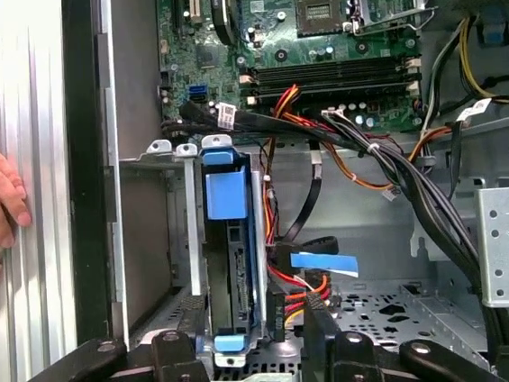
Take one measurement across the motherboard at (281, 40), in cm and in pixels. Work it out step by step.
Real size ~ 24.2 cm
Opposite edges: (159, 40), (417, 40)
Apparent size = 417 - 159 = 258 px
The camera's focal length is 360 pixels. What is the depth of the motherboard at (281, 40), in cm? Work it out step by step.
Distance = focal length * real size / apparent size = 360 * 24.2 / 258 = 33.8 cm
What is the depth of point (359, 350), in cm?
10.2
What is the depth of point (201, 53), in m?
0.350
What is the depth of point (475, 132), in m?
0.233
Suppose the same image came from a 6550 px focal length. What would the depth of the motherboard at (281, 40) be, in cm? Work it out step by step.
Distance = focal length * real size / apparent size = 6550 * 24.2 / 258 = 614.4 cm
